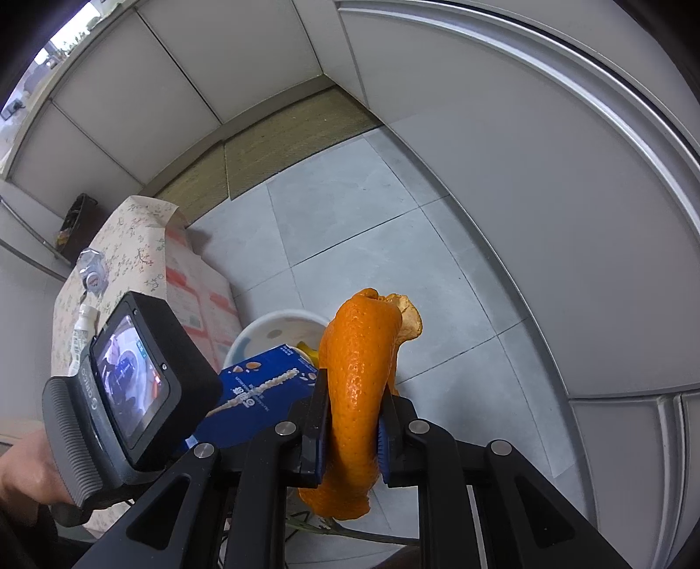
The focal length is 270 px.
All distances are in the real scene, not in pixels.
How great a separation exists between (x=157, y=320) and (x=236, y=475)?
9.6 cm

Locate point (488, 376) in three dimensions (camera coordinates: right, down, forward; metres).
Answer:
(0.222, 0.110, 0.386)

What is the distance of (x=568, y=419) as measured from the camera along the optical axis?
320mm

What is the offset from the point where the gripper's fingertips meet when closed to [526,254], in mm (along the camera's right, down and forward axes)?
(210, -101, 142)

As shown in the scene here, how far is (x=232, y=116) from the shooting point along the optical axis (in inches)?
27.55

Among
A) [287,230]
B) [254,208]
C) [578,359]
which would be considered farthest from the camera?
[254,208]

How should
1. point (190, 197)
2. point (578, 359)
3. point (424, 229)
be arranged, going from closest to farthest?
point (578, 359), point (424, 229), point (190, 197)

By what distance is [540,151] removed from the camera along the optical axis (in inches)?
6.35

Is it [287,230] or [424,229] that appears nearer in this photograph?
[424,229]

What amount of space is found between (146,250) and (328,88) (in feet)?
2.85

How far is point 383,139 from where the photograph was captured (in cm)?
59.6

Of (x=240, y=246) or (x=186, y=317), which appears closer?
(x=186, y=317)

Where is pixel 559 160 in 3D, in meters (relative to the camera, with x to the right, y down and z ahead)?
(0.170, -0.121, 0.146)

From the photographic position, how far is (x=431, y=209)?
501mm

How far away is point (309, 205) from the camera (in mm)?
579

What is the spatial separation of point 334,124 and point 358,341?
2.596 feet

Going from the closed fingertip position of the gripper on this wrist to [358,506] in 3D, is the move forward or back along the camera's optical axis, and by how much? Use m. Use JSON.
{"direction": "back", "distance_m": 0.038}

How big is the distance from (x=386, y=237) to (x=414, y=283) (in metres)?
0.11

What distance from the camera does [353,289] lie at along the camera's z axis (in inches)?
19.26

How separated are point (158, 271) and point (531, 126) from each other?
0.47 m

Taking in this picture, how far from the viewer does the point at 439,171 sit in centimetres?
39.9

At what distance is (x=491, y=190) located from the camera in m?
0.28

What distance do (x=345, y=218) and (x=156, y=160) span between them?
79.8 cm

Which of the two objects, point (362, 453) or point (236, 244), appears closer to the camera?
point (362, 453)

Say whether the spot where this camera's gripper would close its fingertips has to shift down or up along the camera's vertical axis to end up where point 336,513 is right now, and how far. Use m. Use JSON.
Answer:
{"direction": "down", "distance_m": 0.052}

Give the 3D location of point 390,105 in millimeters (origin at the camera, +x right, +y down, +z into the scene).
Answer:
(75, -389, 409)

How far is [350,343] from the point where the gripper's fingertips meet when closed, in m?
0.04
